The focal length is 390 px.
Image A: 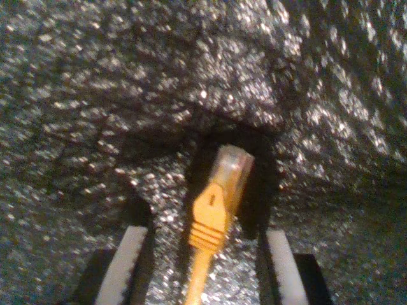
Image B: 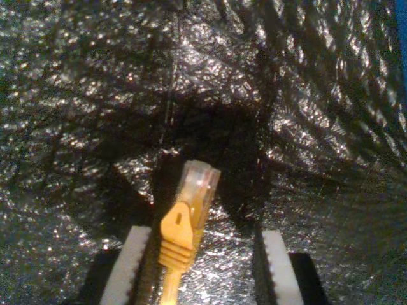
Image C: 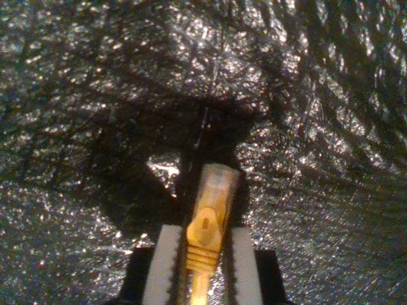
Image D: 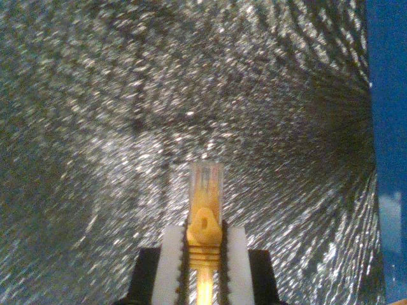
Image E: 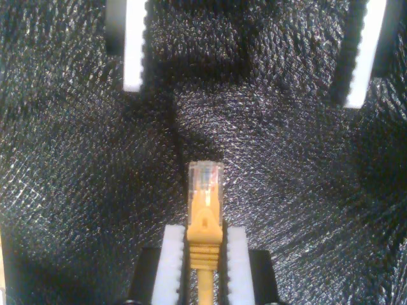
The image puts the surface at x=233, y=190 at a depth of forty-six centimetres.
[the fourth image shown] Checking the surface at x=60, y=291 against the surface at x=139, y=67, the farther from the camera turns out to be the surface at x=60, y=291.
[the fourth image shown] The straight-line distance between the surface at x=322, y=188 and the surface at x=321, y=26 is eleven centimetres.
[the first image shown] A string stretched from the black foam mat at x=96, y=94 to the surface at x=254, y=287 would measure ten centimetres.
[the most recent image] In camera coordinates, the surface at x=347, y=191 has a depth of forty-six centimetres.
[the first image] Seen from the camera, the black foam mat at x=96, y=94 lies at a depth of thirteen centimetres.
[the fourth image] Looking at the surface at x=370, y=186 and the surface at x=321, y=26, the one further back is the surface at x=370, y=186.
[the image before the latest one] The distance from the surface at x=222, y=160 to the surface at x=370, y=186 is eleven centimetres.
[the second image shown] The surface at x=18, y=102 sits twelve centimetres from the camera.
